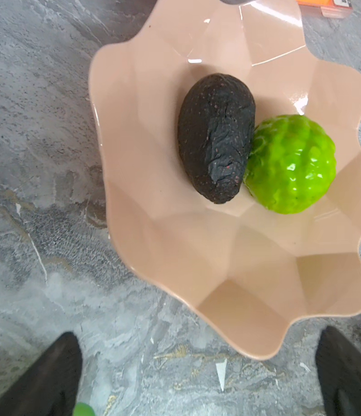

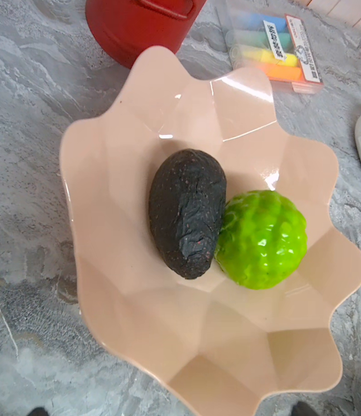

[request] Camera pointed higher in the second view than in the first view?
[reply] yes
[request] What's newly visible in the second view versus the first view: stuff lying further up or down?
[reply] up
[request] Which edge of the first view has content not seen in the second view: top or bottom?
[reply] bottom
